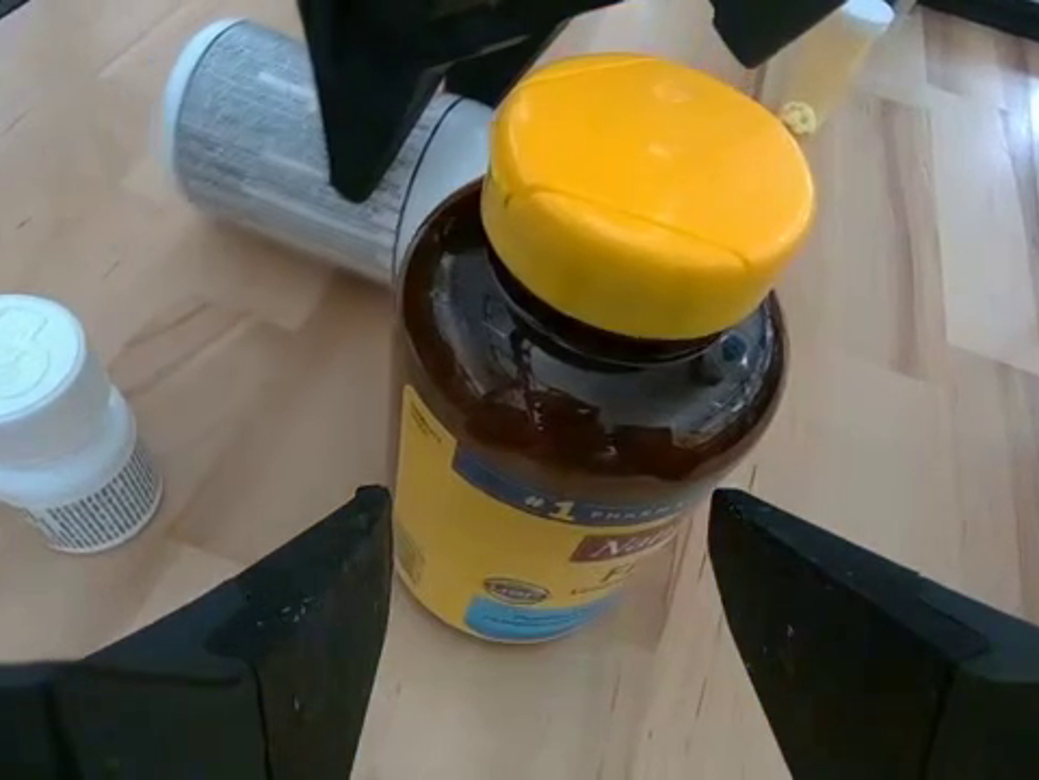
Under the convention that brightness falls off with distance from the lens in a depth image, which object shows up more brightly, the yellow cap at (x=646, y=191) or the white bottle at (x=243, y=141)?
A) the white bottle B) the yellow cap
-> B)
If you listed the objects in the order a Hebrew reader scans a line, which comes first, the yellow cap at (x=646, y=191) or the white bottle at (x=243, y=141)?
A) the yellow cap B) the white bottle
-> A)
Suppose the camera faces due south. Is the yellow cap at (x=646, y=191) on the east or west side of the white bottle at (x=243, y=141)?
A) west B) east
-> A)
